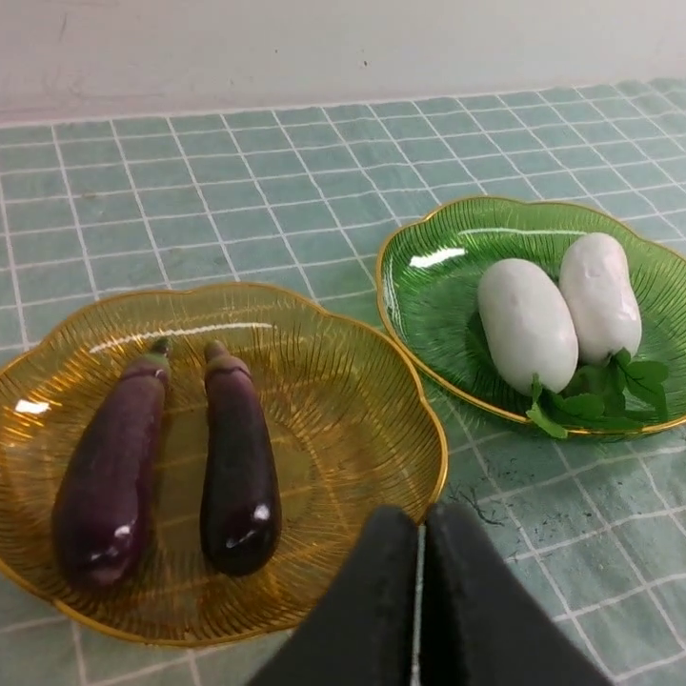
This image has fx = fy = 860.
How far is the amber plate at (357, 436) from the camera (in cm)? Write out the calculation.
Physical span: about 23.9 cm
Opposite edges: (33, 593), (358, 322)
Apparent span = sqrt((358 - 33)^2 + (593 - 322)^2) = 423 px
Depth = focal length * physical span / apparent span = 860 * 23.9 / 423 = 48.6 cm
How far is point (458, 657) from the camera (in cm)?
8.1
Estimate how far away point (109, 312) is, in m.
0.518
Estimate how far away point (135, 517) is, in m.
0.417
